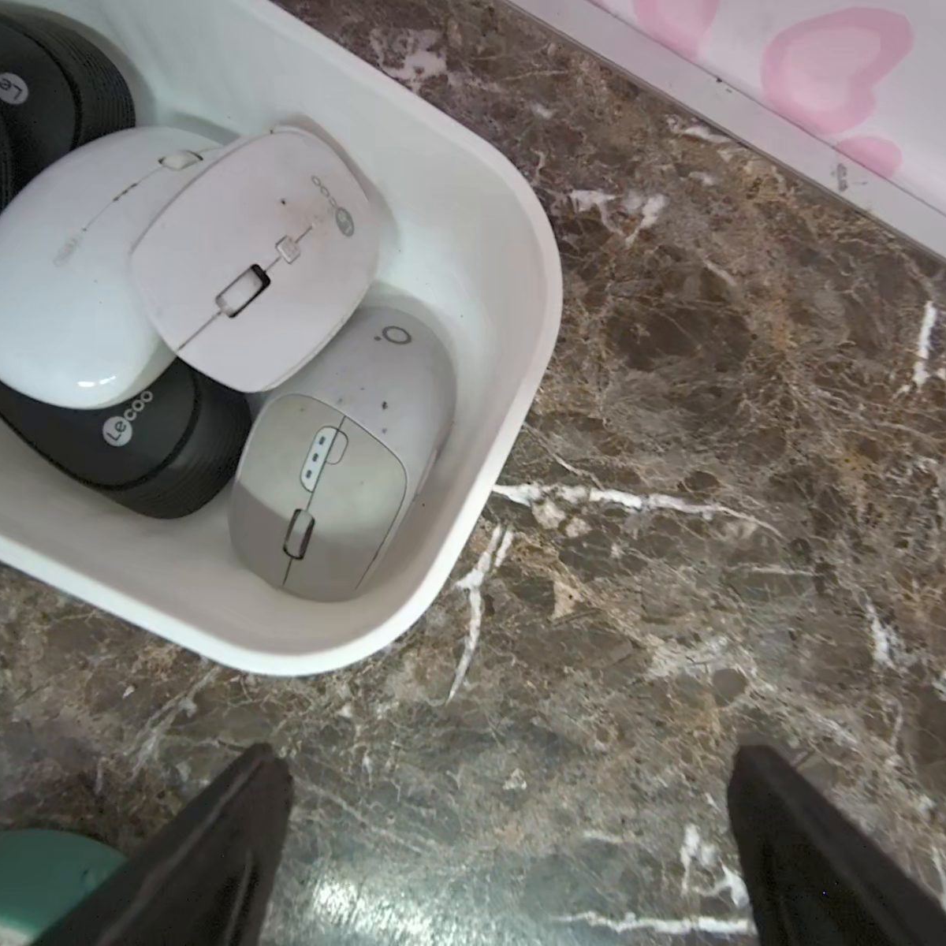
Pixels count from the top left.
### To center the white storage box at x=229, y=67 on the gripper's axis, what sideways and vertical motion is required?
97 mm to the left, 122 mm up

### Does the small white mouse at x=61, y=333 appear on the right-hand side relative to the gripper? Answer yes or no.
No

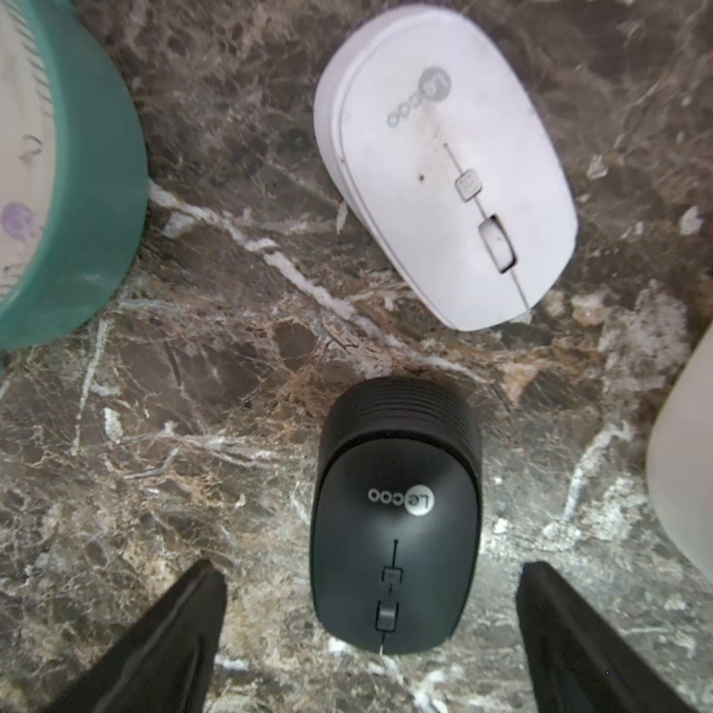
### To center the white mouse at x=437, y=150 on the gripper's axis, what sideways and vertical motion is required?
19 mm to the right, 86 mm up

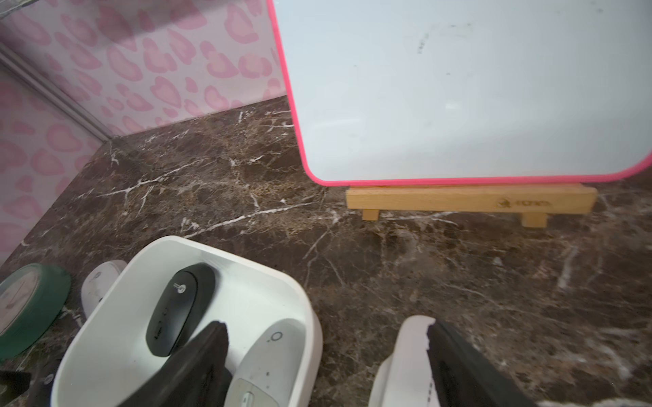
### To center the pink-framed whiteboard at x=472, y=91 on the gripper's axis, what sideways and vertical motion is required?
114 mm to the right, 82 mm up

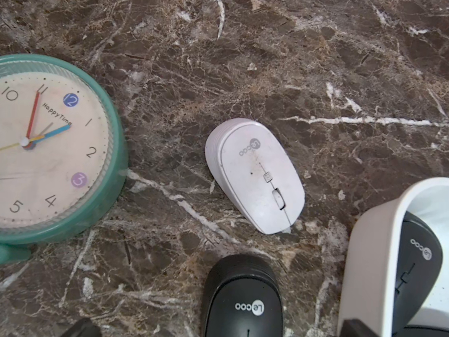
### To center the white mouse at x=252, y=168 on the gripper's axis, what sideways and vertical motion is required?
25 mm to the right, 9 mm up

